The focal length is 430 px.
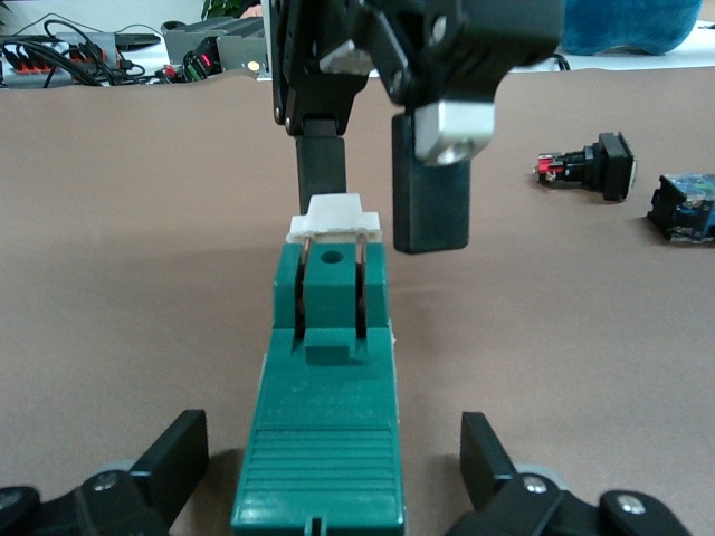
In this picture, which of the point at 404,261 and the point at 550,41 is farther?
the point at 404,261

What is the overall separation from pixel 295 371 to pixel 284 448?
0.028 m

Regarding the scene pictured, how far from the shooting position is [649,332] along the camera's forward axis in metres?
0.197

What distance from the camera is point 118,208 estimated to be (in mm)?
307

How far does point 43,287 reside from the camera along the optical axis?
23.1 centimetres

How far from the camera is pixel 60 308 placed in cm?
21.7

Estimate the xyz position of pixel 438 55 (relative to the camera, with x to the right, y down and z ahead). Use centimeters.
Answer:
(2.0, -5.7, 11.2)

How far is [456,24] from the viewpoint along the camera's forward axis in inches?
4.06

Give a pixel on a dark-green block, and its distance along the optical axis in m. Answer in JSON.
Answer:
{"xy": [325, 424], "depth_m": 0.125}

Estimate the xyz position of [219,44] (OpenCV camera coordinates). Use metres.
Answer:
(-0.226, -0.366, 0.686)

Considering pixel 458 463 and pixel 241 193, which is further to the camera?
pixel 241 193

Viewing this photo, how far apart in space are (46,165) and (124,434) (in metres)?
0.326

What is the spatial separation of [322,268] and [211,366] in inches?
2.72

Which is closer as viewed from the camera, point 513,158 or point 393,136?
point 393,136

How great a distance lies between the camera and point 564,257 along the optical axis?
0.247 m

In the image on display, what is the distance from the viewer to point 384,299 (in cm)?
15.4

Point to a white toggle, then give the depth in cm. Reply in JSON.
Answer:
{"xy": [332, 216], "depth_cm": 18.5}

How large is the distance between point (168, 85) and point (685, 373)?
67.5 cm

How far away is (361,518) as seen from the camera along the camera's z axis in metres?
0.104
